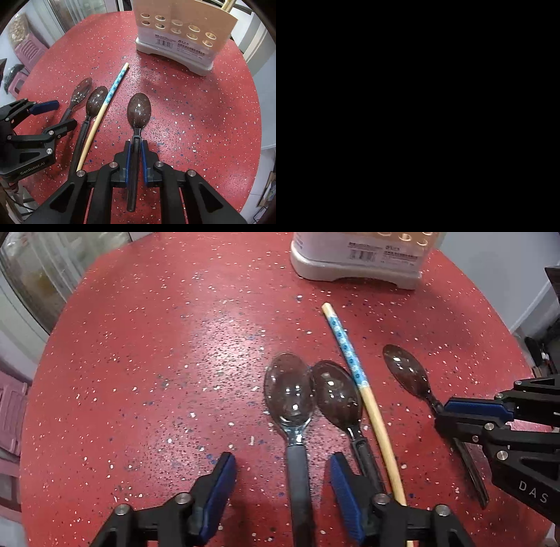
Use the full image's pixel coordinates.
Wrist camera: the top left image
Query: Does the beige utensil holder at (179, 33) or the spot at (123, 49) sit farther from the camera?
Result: The spot at (123, 49)
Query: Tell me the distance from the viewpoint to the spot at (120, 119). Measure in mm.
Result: 143 millimeters
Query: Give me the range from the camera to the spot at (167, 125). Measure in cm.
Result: 13.6 centimeters
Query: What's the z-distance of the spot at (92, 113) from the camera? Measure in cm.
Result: 14.7 centimeters
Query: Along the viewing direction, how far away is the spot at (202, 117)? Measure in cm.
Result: 13.5 centimeters
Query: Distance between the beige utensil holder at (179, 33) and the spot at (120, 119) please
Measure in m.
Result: 0.153 meters
